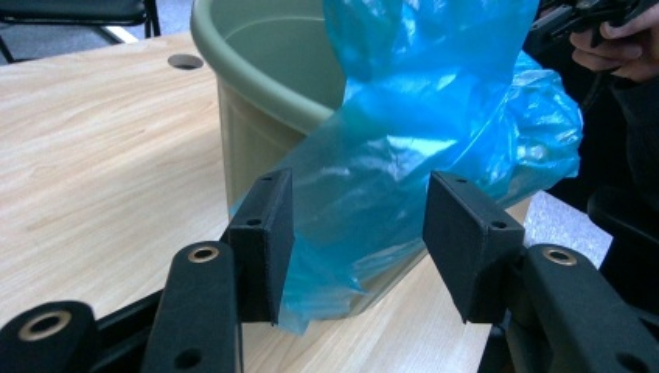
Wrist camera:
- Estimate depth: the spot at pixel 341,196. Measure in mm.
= 141
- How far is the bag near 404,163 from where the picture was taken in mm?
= 120
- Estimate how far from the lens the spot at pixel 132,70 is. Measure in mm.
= 458
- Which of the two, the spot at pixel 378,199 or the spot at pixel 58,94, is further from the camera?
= spot at pixel 58,94
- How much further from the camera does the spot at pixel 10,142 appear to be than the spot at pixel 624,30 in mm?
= 64
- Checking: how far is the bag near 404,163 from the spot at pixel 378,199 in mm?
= 18
